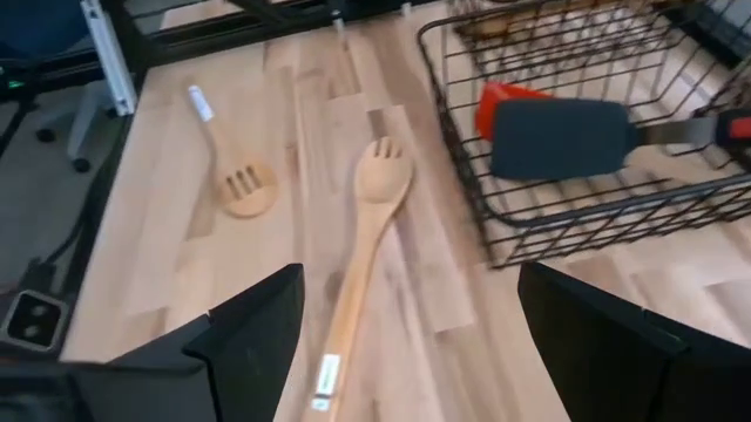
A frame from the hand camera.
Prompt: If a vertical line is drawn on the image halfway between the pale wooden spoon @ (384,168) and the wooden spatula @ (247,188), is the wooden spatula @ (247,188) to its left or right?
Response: left

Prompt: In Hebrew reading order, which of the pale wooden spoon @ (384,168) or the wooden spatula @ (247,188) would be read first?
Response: the pale wooden spoon

